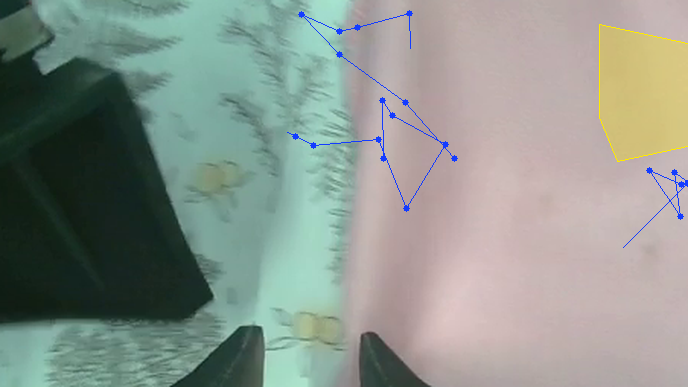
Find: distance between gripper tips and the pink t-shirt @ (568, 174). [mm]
96
